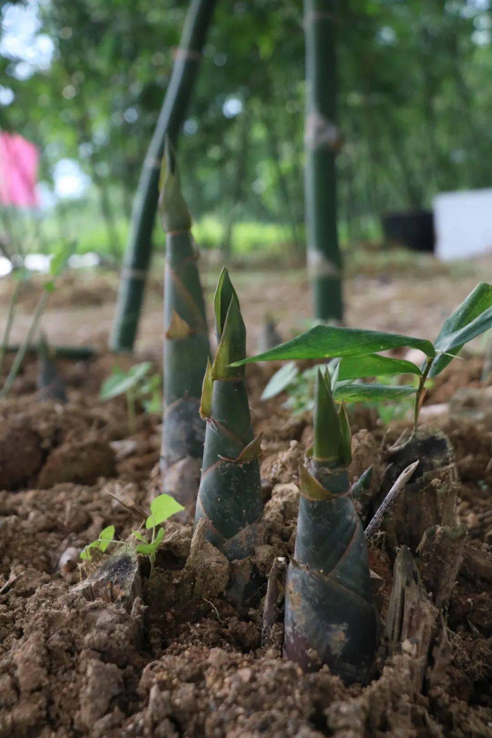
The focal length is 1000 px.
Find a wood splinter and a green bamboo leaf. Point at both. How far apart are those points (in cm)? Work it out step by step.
Wood splinter: pixel (389, 500), depth ~ 79.8 cm
Green bamboo leaf: pixel (339, 345), depth ~ 70.5 cm
Gap in the image plane ~ 13.2 cm
Depth gap = 79.8 - 70.5 = 9.3 cm
Distance = sqrt(gap in the image plane**2 + depth gap**2) = sqrt(13.2**2 + 9.3**2) = 16.1 cm
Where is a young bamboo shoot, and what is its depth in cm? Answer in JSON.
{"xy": [330, 559], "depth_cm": 72.1}
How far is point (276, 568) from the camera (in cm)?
78.2
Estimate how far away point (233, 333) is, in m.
0.754
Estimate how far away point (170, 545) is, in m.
0.848
